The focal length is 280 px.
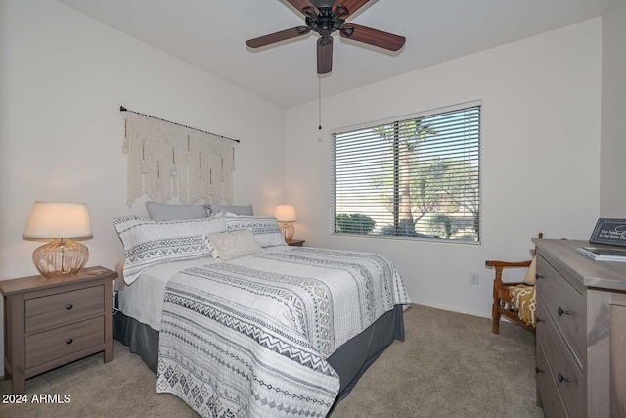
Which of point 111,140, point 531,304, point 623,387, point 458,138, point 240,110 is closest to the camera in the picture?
point 623,387

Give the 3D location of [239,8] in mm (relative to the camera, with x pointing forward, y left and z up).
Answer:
(2256, 602, 1634)

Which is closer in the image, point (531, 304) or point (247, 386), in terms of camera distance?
point (247, 386)

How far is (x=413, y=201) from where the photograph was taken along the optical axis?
3379 mm

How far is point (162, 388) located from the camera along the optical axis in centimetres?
169

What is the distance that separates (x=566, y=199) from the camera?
99.0 inches

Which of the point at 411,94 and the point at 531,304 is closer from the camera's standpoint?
the point at 531,304

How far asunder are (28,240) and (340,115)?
347 cm

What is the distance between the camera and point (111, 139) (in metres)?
2.50

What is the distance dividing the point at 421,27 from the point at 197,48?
2186mm

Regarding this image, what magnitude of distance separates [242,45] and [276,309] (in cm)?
264

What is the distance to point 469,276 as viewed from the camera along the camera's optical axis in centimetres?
298

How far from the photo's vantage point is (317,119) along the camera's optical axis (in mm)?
4125

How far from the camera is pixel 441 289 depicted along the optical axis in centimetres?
316

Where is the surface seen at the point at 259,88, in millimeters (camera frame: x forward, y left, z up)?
(3775, 727, 1640)

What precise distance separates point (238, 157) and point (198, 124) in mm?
648

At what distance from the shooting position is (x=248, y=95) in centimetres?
388

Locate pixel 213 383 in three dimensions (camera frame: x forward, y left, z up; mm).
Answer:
(1429, 512, -898)

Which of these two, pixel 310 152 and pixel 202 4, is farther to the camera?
pixel 310 152

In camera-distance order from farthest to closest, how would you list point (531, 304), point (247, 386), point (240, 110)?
point (240, 110) → point (531, 304) → point (247, 386)

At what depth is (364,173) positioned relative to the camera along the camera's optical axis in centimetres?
379

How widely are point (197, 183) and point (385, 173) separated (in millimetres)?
2318

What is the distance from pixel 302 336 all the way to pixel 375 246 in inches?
95.5
